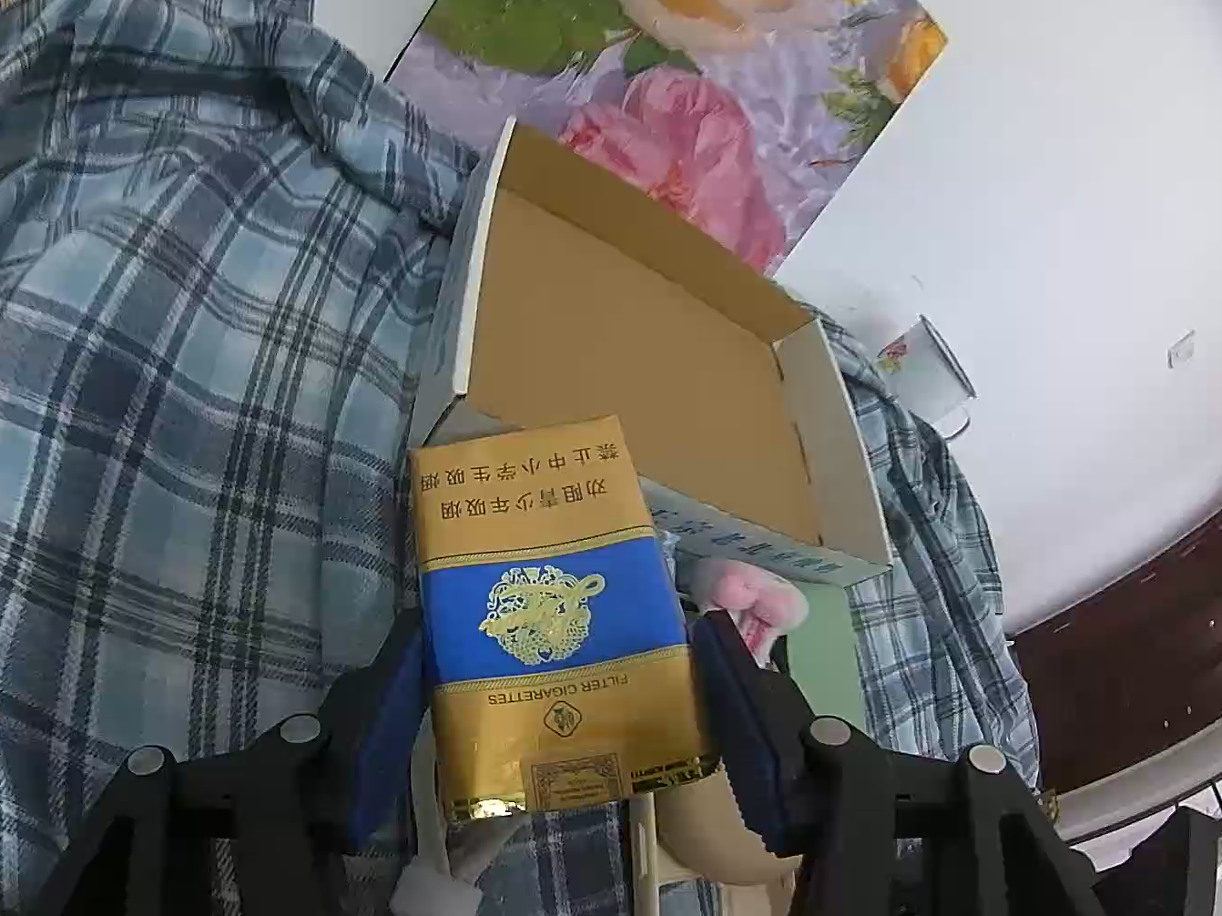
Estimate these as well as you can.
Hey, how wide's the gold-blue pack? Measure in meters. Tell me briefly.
Around 0.048m across.
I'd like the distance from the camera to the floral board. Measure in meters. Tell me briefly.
Roughly 0.248m.
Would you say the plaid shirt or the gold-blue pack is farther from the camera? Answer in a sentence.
That would be the plaid shirt.
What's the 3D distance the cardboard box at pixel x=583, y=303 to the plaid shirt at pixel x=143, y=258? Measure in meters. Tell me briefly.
Roughly 0.190m.
